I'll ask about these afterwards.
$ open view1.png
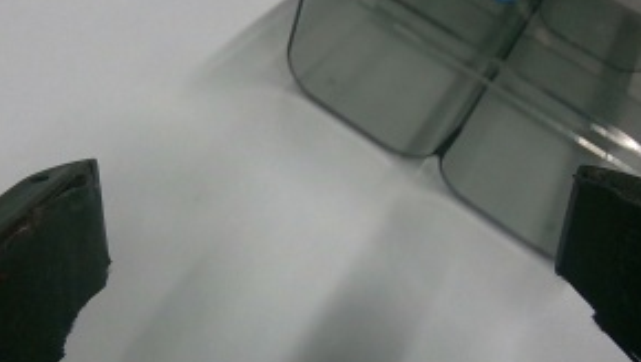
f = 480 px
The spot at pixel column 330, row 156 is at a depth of 158 mm.
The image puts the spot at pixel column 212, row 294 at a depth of 125 mm.
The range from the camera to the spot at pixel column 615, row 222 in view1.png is 82 mm.
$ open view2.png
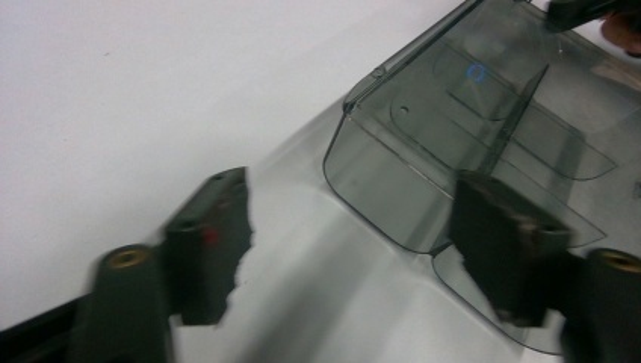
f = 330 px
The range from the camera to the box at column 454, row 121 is 203 mm.
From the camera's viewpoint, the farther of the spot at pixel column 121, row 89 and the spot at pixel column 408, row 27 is the spot at pixel column 408, row 27.
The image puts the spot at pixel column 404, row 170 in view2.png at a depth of 171 mm.
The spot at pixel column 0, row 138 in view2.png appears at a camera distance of 127 mm.
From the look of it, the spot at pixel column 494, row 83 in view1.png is 197 mm from the camera.
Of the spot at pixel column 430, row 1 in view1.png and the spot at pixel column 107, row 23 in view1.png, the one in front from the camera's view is the spot at pixel column 107, row 23 in view1.png.
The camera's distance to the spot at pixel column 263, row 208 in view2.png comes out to 141 mm.
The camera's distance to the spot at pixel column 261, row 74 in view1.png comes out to 169 mm.
